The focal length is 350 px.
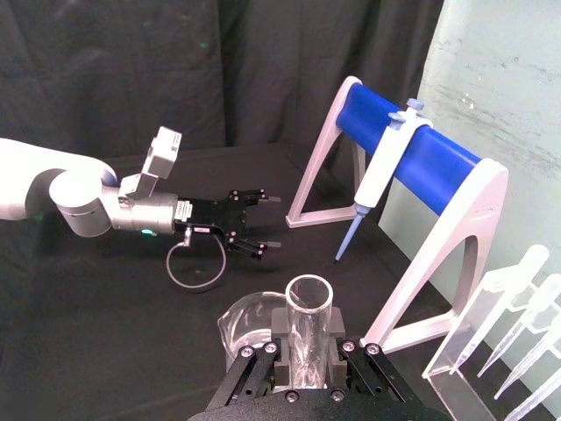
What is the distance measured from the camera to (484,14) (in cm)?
69.2

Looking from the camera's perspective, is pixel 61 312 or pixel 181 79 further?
pixel 181 79

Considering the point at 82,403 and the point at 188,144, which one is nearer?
the point at 82,403

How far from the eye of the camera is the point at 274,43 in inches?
30.50

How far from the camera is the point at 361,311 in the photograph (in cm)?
51.6

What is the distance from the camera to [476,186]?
1.051 feet

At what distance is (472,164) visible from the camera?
334 mm

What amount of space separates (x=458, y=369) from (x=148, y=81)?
768mm

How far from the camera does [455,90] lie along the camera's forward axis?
782 millimetres

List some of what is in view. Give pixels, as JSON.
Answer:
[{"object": "beaker", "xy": [244, 320]}]

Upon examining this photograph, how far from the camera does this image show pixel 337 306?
52.2 centimetres

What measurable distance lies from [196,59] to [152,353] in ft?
1.947

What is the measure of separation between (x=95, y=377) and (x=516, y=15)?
896 mm

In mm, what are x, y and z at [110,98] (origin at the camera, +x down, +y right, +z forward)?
(-246, -368, 748)

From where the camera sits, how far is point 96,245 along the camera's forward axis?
1.875 ft

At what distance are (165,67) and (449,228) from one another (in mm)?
656

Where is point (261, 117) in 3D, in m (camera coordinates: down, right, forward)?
(-0.240, -0.046, 0.880)
